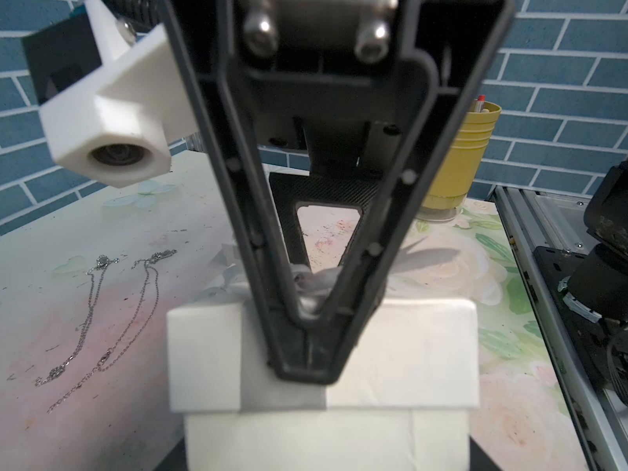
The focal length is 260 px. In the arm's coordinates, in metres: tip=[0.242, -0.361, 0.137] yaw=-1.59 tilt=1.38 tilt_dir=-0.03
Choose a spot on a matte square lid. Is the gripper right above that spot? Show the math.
Matte square lid: at (404, 351)
Going straight down, the gripper lands: below the picture
Error right in the picture: about 0.018 m
Error up in the picture: about -0.008 m (as if seen from straight overhead; perspective puts the point's pixel above the landing spot)
Picture right, in the arm's axes = (cos(yaw), sin(yaw)) = (cos(-1.59), sin(-1.59)) = (-0.019, -1.000)
Picture up, in the arm's axes = (-sin(yaw), cos(yaw)) = (1.000, -0.019)
Move = error right * picture right + error up * picture up = 0.018 * (-0.019, -1.000) + (-0.008) * (1.000, -0.019) = (-0.008, -0.018) m
Target = tip + move = (0.242, -0.361) + (-0.008, -0.018) = (0.234, -0.379) m
Length of the move = sqrt((-0.008)^2 + (-0.018)^2) = 0.01970 m
Lined up (within 0.02 m)? 0.01970 < 0.02, so yes
